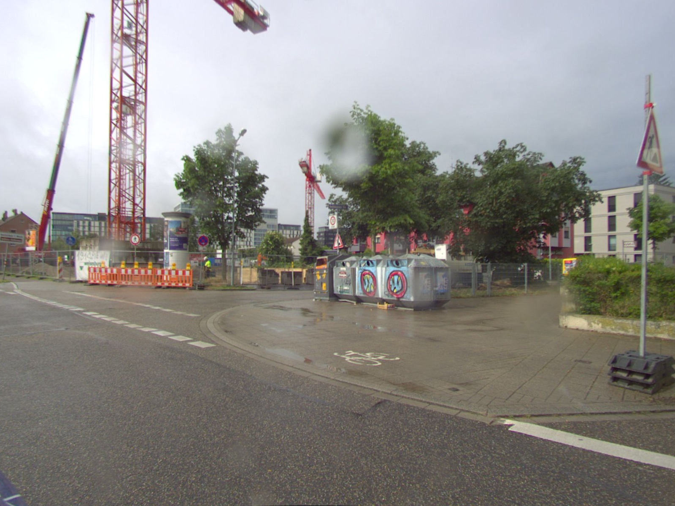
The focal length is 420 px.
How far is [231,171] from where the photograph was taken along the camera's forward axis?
25269 millimetres

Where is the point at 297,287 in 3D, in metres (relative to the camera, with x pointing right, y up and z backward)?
(-2.70, -2.24, -27.69)

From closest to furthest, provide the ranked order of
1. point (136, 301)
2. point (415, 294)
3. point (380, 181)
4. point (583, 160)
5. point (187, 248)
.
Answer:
point (415, 294) < point (136, 301) < point (380, 181) < point (583, 160) < point (187, 248)

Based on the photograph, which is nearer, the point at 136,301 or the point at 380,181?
the point at 136,301

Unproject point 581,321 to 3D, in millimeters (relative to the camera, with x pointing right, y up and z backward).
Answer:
(4885, -1333, -8809)

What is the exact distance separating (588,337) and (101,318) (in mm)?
10673

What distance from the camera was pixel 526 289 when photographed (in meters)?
21.8

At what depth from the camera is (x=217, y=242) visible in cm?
2513

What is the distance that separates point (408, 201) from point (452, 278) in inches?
203

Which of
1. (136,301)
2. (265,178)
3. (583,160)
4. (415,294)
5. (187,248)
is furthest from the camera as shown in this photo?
(265,178)

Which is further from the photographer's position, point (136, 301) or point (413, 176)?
point (413, 176)

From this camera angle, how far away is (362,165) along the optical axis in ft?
55.2

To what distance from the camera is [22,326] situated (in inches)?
335

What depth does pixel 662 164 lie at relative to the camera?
5.17 meters

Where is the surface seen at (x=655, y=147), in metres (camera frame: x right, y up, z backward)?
(3.67, 1.19, -5.11)

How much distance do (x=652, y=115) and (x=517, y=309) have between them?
8.30 metres

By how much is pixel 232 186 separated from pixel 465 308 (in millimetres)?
17690

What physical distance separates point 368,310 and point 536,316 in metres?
4.88

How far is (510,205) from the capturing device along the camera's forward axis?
71.3 feet

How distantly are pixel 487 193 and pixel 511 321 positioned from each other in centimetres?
1285

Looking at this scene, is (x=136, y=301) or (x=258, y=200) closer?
(x=136, y=301)

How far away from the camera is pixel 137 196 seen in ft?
101

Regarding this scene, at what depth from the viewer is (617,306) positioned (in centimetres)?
864
